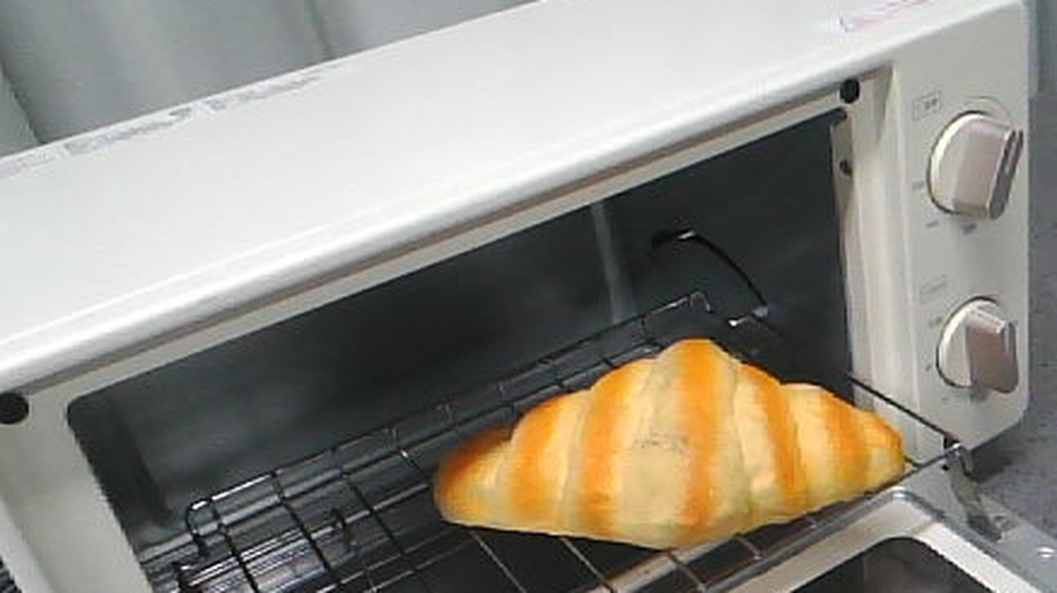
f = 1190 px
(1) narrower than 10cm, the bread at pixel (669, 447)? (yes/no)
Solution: yes
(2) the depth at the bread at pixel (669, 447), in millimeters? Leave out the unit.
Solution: 370
